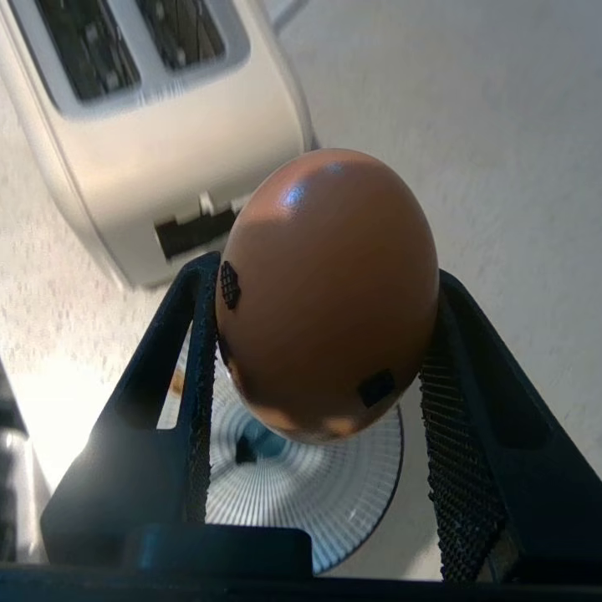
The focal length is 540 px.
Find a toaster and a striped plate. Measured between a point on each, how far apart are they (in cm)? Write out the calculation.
Toaster: at (147, 109), depth ≈ 23.7 cm
Striped plate: at (298, 486), depth ≈ 37.8 cm
Offset across the image ≈ 22.6 cm
Depth offset = 37.8 − 23.7 = 14.1 cm
Total distance = √(offset across the image² + depth offset²) = √(22.6² + 14.1²) = 26.6 cm
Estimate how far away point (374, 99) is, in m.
0.439
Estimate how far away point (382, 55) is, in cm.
44.6
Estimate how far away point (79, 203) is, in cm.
23.4
